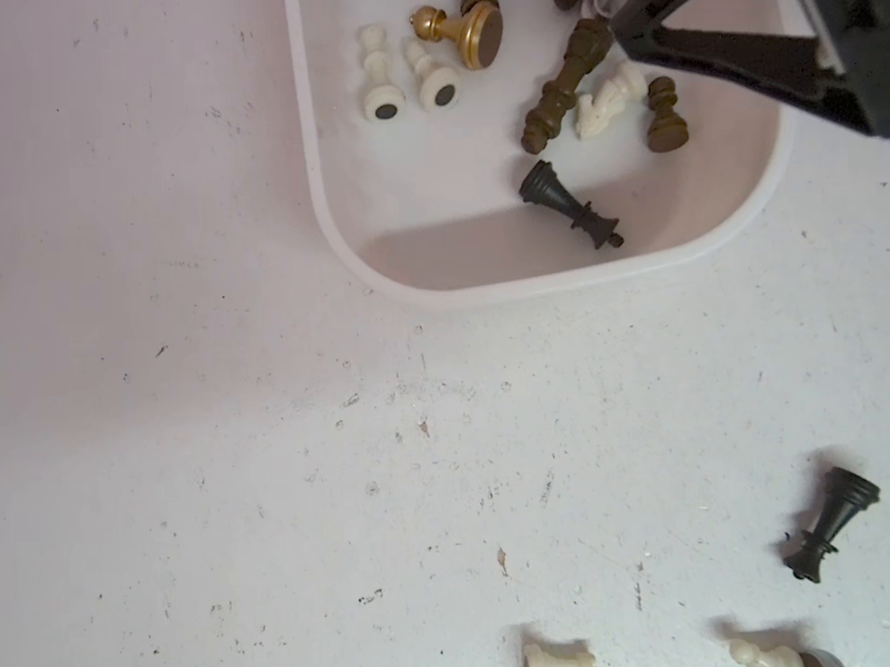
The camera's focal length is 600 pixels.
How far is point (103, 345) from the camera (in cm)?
30.0
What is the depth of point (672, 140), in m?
0.254
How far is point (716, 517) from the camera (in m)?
0.247
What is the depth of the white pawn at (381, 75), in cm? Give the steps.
Actual size: about 4.6 cm
Edge pixels: (379, 24), (384, 119)
Size in the image = sqrt((384 - 379)^2 + (119 - 24)^2) = 95 px
Distance from the camera = focal length * actual size / size in the image = 600 * 4.6 / 95 = 29.1 cm
